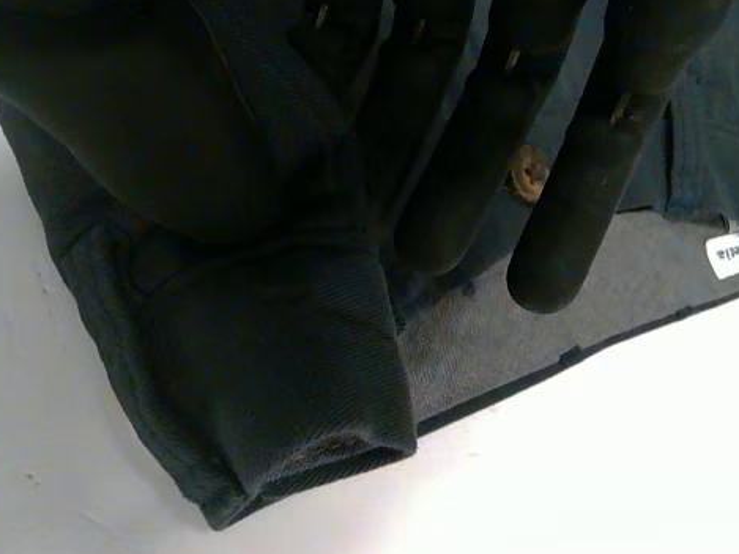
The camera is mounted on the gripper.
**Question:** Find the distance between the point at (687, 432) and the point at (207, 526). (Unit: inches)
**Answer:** Roughly 6.5 in.

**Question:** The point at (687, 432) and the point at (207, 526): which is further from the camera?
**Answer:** The point at (687, 432).

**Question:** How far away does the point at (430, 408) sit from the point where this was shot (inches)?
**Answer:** Roughly 6.4 in.

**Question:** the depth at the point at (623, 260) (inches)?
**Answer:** Roughly 8.6 in.

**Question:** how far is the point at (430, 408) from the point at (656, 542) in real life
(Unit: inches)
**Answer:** Roughly 3.5 in.

